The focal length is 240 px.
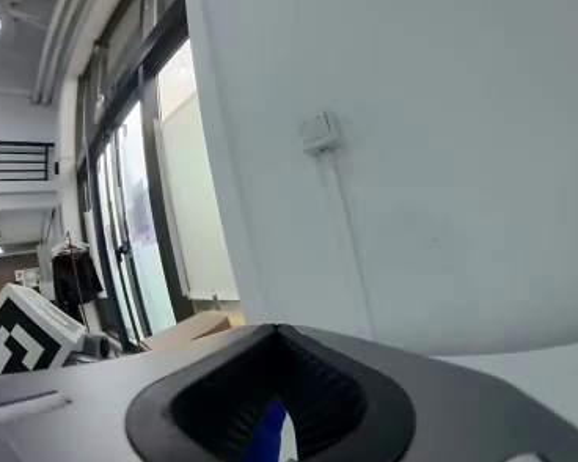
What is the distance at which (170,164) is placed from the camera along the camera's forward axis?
1.444 meters

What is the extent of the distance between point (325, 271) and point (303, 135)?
315 mm

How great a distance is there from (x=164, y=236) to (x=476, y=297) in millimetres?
1606

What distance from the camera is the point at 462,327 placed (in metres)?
0.398

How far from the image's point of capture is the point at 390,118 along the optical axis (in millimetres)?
426

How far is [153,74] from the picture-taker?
1.456 metres

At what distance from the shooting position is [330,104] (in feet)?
1.596

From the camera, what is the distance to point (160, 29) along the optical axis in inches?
46.43

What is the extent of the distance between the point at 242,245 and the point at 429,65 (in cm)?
62.6

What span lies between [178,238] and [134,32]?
7.800ft

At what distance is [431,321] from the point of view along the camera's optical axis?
1.425 ft

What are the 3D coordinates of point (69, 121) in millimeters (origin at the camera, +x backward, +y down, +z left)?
(-2724, -1679, 3568)

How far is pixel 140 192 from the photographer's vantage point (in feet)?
5.449

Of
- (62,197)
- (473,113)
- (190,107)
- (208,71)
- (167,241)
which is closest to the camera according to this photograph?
(473,113)

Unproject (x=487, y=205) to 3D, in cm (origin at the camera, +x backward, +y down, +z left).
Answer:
(-35.4, -3.7, -35.5)

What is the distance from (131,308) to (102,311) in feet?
4.423

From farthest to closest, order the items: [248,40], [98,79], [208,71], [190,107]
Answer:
1. [98,79]
2. [190,107]
3. [208,71]
4. [248,40]

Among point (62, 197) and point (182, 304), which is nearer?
point (182, 304)

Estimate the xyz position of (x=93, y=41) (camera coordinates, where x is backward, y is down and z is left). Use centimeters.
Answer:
(-234.5, -290.5, 309.9)

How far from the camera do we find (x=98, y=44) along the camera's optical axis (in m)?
2.333

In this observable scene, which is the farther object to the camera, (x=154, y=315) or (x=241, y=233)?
(x=154, y=315)

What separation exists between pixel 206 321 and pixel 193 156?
953 millimetres

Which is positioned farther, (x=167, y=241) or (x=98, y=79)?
(x=98, y=79)
